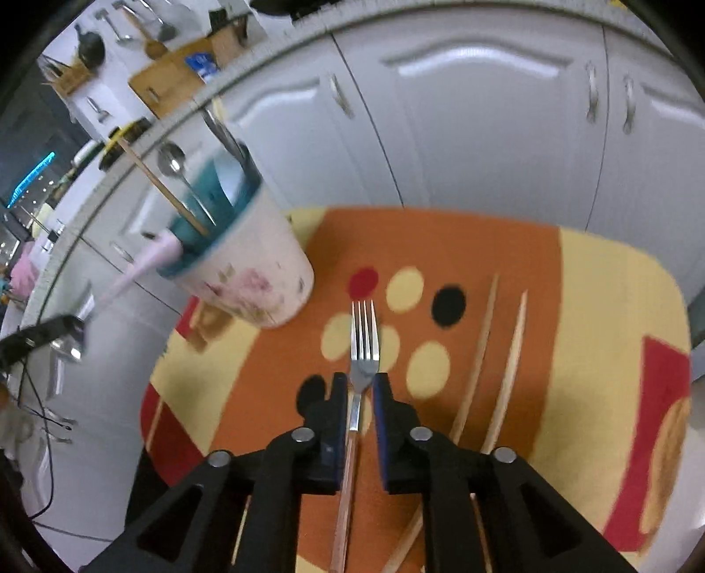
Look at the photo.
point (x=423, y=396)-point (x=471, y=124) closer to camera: point (x=423, y=396)
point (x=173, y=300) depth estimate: 0.617 m
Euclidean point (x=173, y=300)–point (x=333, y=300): 0.600 m
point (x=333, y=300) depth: 0.247 m
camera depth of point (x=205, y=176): 0.211 m
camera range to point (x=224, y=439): 0.217 m
